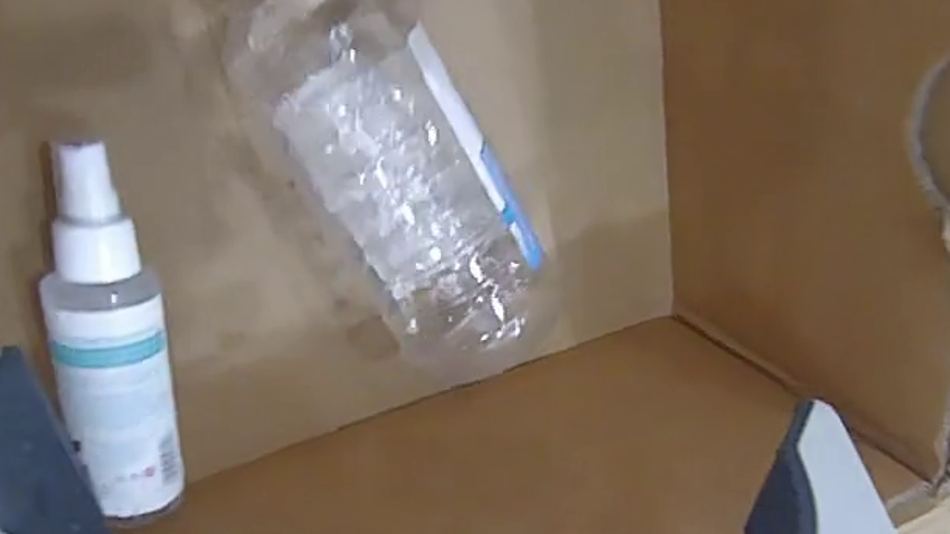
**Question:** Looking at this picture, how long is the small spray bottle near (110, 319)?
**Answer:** 5.6 in.

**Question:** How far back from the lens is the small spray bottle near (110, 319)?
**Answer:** 9.8 in.

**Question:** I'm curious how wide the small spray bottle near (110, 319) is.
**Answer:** 1.6 in.

